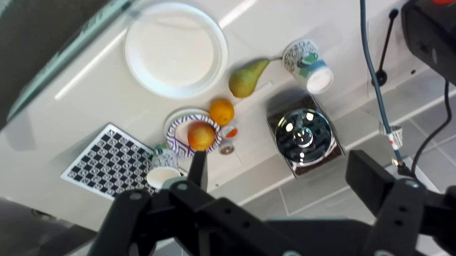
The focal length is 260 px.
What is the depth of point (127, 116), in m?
0.687
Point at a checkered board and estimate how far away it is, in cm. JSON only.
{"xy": [109, 168], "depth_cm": 74.6}
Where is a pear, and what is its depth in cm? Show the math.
Pixel: (244, 77)
Edge pixels: (235, 96), (254, 62)
Apparent size = sqrt((254 - 235)^2 + (96 - 62)^2) = 39 px
Physical size: about 9.3 cm
Distance from the camera = focal length * physical size / apparent size = 260 * 9.3 / 39 = 62.0 cm
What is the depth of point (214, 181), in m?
0.928
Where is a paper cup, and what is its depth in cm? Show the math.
Pixel: (304, 64)
Edge pixels: (289, 45), (330, 86)
Apparent size = sqrt((330 - 289)^2 + (86 - 45)^2) = 58 px
Physical size: about 13.6 cm
Distance from the camera = focal length * physical size / apparent size = 260 * 13.6 / 58 = 61.0 cm
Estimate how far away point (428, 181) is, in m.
0.589
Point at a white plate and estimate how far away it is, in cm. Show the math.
Pixel: (176, 50)
Edge pixels: (124, 50), (227, 50)
Apparent size = 227 - 124 = 103 px
Physical size: about 22.0 cm
Distance from the camera = focal length * physical size / apparent size = 260 * 22.0 / 103 = 55.5 cm
